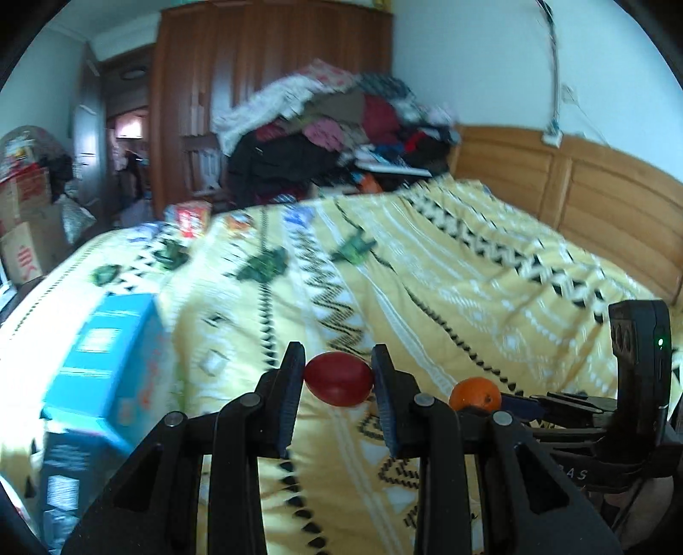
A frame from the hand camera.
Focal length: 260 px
estimated depth of the spot at (x=381, y=98) (m) ... 1.3
point-to-point distance the spot at (x=339, y=425)–the spot at (x=347, y=201) (m) ... 1.0
more remote of the spot at (x=410, y=494) and the spot at (x=374, y=169) ... spot at (x=374, y=169)
